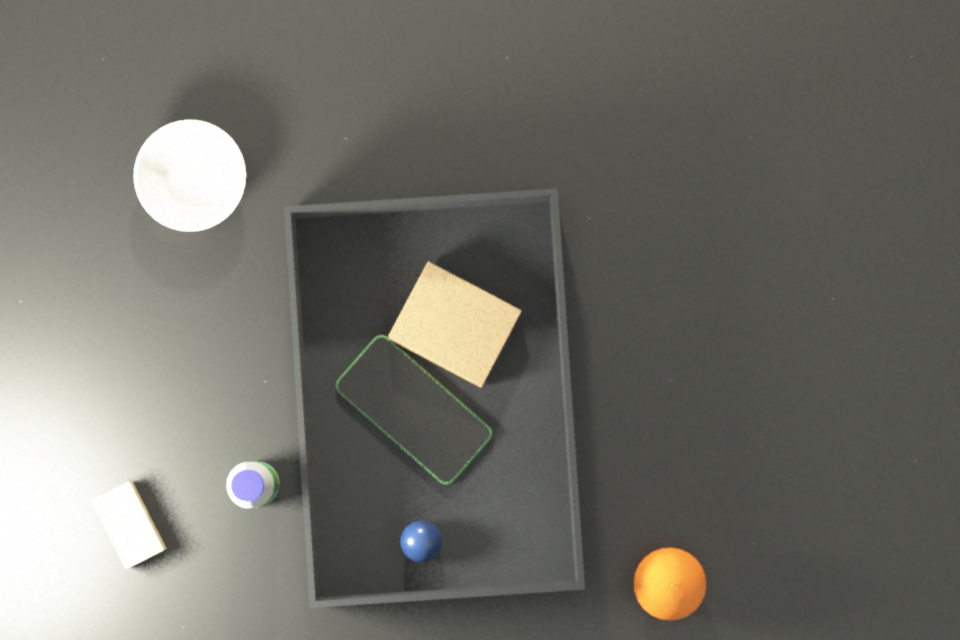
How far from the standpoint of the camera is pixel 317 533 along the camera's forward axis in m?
2.764

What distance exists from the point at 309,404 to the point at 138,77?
36.1 cm

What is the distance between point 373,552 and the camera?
2763 mm

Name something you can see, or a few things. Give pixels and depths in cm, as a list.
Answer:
- phone (413, 409): 276.2 cm
- bowl (189, 175): 277.9 cm

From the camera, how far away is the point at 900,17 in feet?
9.161

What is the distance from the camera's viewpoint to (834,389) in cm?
277.5

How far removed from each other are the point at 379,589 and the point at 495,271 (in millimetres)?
328

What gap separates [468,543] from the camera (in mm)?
2764

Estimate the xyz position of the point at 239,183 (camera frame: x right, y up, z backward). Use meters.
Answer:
(-0.232, 0.132, -2.756)

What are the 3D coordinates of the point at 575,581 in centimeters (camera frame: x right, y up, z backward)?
(9.1, -25.1, -273.5)

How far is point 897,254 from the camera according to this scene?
278.2 cm

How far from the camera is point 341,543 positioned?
2.764 meters

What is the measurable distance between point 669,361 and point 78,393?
1.887 feet

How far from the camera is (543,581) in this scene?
276.3cm

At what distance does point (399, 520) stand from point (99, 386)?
31.9 cm
